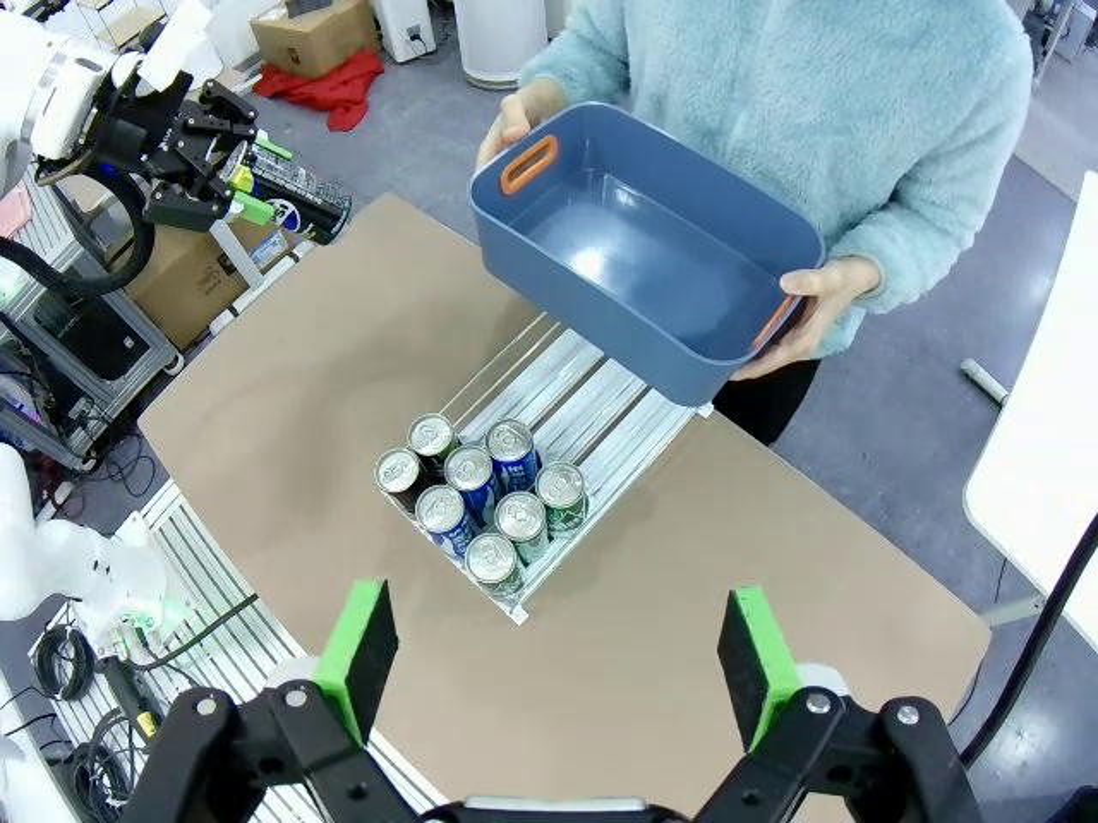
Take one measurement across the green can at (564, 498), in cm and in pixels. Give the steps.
Actual size ~ 4.4 cm
Edges: (544, 504), (585, 492)
Size in the image = sqrt((585 - 544)**2 + (504 - 492)**2) = 43 px
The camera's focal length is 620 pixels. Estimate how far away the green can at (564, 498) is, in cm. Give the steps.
Depth = focal length * actual size / size in the image = 620 * 4.4 / 43 = 63.4 cm
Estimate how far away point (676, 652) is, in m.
0.69
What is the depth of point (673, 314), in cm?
59.3
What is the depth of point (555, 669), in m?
0.69
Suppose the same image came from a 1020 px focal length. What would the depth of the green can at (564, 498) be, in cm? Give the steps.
Depth = focal length * actual size / size in the image = 1020 * 4.4 / 43 = 104.4 cm
